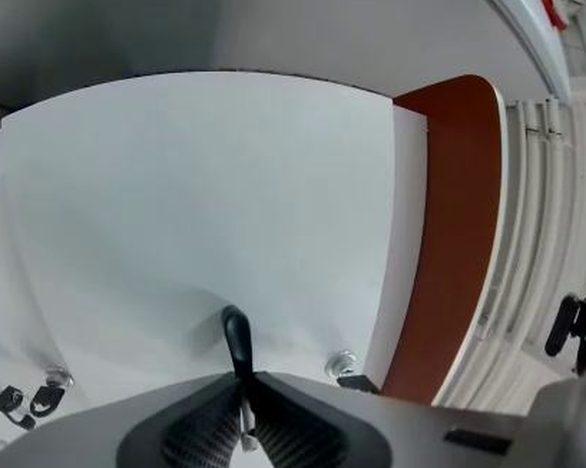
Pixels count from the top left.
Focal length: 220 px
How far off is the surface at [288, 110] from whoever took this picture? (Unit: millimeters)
Close to 114 mm.
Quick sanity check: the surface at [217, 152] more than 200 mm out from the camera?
No.
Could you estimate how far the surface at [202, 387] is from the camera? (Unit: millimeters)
That's 74 mm.
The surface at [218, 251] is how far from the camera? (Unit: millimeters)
Somewhere near 106 mm.
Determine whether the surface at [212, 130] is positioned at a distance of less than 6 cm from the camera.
No.
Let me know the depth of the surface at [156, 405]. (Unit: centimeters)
The surface at [156, 405] sits about 5.3 cm away.
